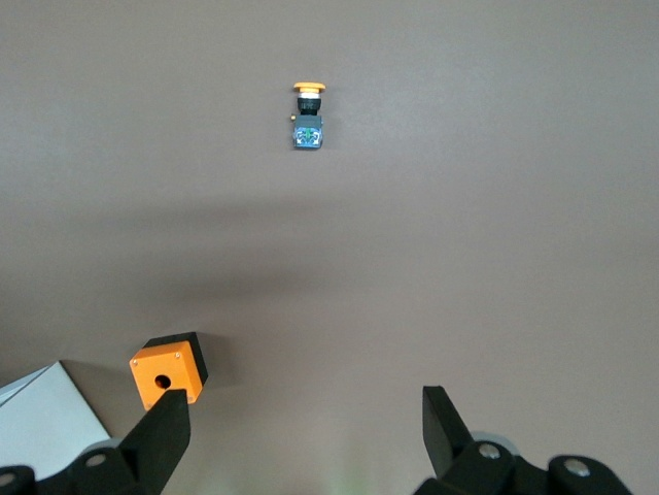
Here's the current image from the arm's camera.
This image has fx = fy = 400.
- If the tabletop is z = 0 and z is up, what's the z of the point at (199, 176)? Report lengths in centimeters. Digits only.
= 0.0
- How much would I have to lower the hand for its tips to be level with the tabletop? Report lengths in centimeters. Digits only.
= 39.4
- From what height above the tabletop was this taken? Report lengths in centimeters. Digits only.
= 53.8
